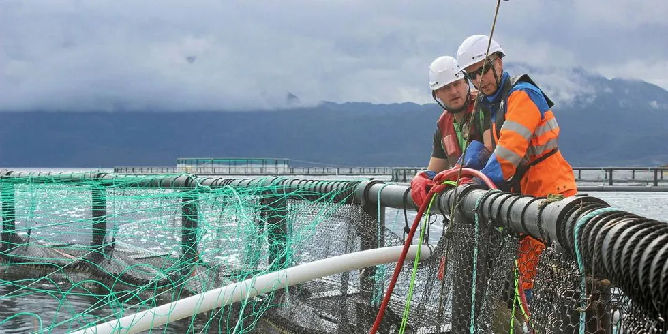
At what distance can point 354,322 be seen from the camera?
165 inches

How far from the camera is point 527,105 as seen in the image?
369cm

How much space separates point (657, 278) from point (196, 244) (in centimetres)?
513

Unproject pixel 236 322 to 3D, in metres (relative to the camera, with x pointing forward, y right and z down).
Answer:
(4.94, -0.73, 1.15)

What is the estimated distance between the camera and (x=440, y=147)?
17.1 ft

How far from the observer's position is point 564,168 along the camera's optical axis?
3.87 meters

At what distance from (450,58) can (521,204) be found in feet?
9.03

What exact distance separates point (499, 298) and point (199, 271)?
3538mm

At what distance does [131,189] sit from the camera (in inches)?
286

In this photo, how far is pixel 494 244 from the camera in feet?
8.86

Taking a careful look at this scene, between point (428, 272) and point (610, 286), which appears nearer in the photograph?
point (610, 286)

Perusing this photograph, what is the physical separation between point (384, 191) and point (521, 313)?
1.37 m

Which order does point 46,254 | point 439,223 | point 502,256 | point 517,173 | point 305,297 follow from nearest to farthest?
1. point 502,256
2. point 517,173
3. point 305,297
4. point 46,254
5. point 439,223

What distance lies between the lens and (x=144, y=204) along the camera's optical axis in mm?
8227

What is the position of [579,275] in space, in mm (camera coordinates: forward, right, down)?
(1791, 663, 294)

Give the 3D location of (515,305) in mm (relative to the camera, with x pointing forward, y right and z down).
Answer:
(2676, 733, 557)

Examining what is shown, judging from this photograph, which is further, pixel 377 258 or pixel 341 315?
pixel 341 315

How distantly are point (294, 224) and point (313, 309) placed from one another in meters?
0.77

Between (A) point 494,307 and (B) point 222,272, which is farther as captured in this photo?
(B) point 222,272

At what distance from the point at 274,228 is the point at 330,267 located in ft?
6.55

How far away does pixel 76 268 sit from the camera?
7477 millimetres

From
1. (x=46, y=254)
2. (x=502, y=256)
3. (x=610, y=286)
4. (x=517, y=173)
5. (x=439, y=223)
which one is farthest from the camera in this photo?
(x=439, y=223)

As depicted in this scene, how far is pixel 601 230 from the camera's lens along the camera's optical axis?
160 cm
